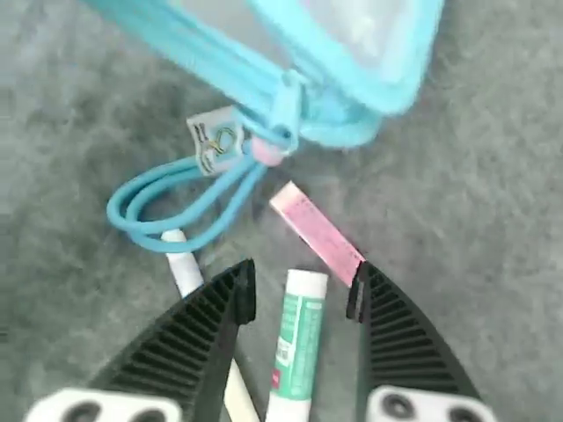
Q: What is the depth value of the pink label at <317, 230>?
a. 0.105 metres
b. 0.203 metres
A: b. 0.203 metres
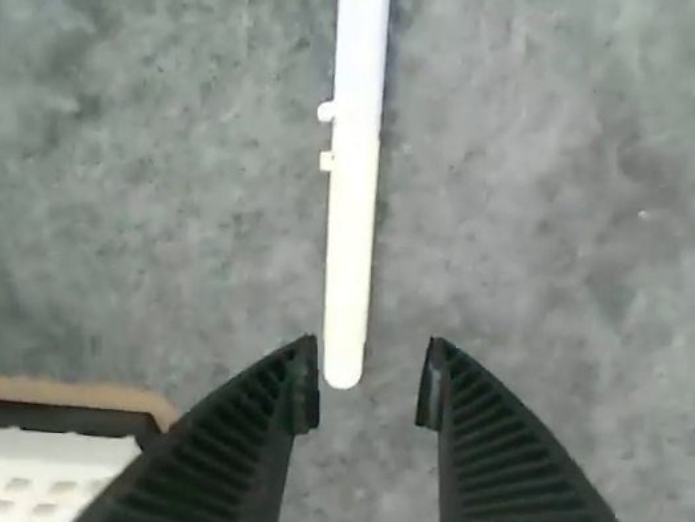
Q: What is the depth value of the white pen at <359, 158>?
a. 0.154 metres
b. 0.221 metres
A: a. 0.154 metres
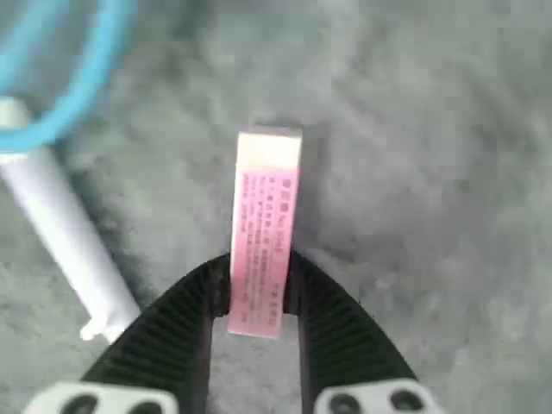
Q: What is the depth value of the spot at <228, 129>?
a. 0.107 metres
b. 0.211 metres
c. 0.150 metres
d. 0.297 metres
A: a. 0.107 metres
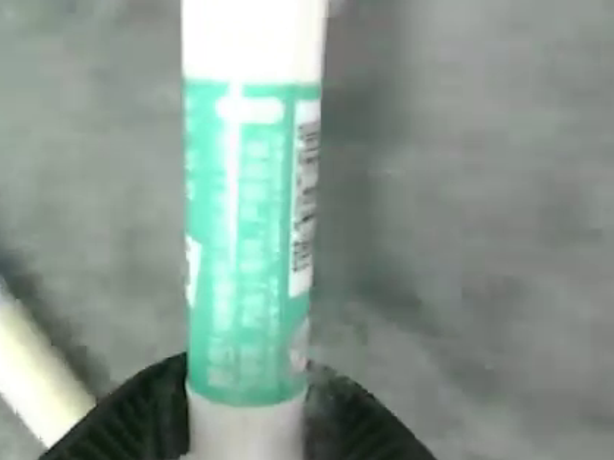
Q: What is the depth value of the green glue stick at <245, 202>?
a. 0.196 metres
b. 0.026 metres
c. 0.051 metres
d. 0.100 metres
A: d. 0.100 metres
